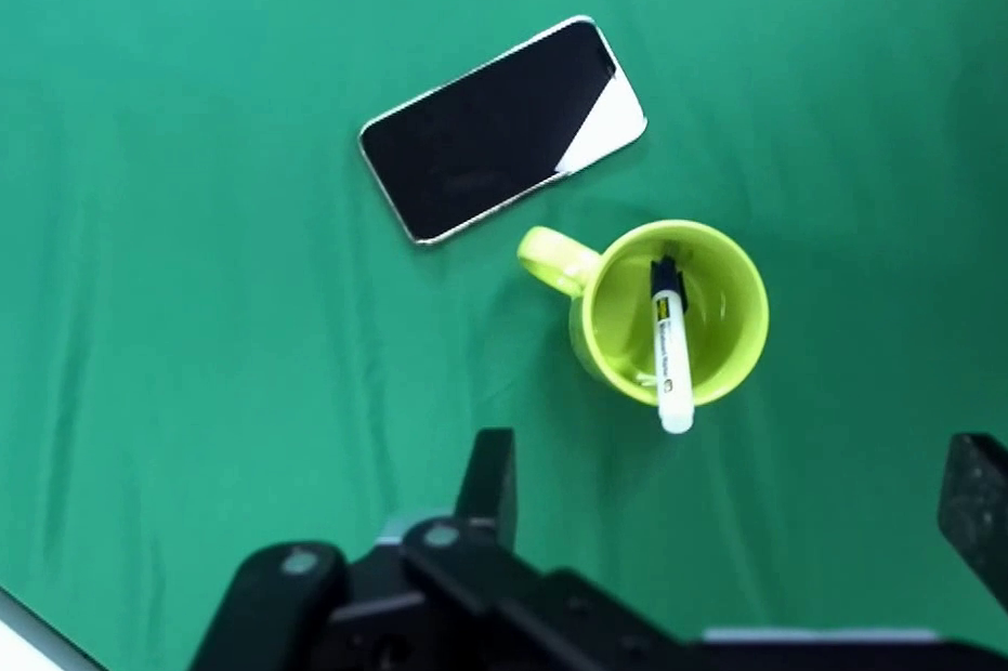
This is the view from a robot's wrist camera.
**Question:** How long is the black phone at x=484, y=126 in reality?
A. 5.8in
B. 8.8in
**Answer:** A. 5.8in

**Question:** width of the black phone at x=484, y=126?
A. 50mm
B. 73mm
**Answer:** B. 73mm

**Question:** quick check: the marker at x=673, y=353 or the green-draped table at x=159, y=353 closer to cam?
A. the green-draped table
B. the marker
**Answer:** B. the marker

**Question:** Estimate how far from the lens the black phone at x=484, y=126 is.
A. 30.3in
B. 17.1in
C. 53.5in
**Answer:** B. 17.1in

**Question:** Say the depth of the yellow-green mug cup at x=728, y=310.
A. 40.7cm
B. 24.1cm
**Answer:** A. 40.7cm

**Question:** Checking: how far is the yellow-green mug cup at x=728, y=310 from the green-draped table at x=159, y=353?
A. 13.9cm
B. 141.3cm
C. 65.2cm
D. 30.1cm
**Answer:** D. 30.1cm

